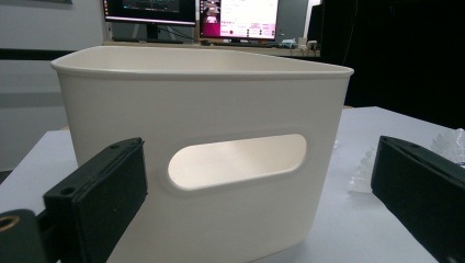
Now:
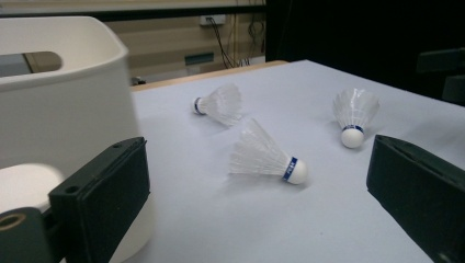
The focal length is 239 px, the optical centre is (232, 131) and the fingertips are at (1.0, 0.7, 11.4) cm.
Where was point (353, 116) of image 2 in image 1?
[463, 154]
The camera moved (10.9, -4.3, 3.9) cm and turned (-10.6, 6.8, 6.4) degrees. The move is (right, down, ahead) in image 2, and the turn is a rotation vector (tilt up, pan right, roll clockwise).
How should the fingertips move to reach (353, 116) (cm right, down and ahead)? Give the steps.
In image 1: (463, 154)
Lens distortion: small
Without the rotation = (463, 154) rotated by (10.6, -6.8, -6.4) degrees = (414, 87)
Shift in x = 414 − 353 = 61 px
Pixels from centre = 414 − 232 = 182 px
Depth = (focal length × move right − pixels from centre × move ahead) ÷ shift = (239 × 10.9 − 182 × 3.9) ÷ 61 = (2605.1 − 709.8) ÷ 61 = 1895.3 ÷ 61 = 31.1 cm
Right of the camera = (x − centre x) × depth ÷ focal length = (353 − 232) × 31.1 ÷ 239 = 15.7 cm
Down from the camera = (y − centre y) × depth ÷ focal length = (116 − 131) × 31.1 ÷ 239 = -2.0 cm
From the fingertips = (right, down, depth) − fingertips = (15.7, -2.0, 31.1) − (1.0, 0.7, 11.4) = (14.7, -2.7, 19.7) cm
Between the fingers? no
